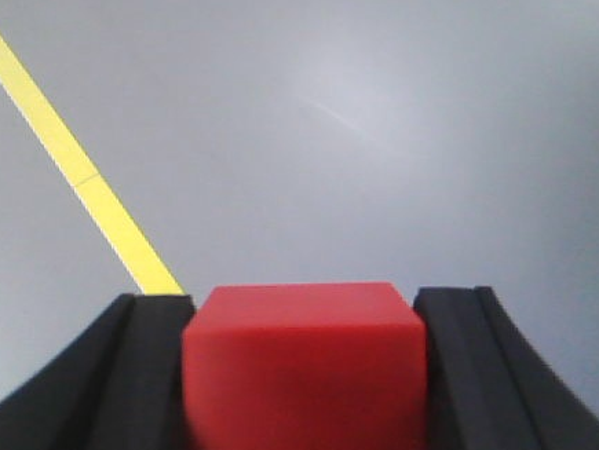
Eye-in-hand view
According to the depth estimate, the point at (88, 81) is 1.34 m from the camera.
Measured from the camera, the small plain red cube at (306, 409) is 0.10 m away.
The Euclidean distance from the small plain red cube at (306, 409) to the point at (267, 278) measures 1.07 m.
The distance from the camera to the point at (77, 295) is 1.14 m.
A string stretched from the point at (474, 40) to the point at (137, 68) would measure 0.72 m.
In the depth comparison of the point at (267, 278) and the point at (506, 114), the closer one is the point at (267, 278).
